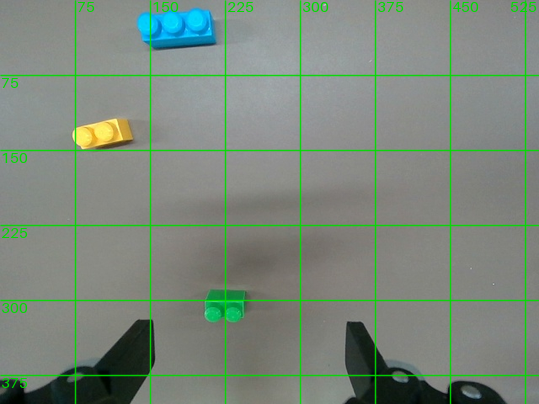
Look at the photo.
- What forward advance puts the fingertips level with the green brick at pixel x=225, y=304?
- 35.8 centimetres.
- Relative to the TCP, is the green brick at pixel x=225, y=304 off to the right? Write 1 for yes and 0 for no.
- 0
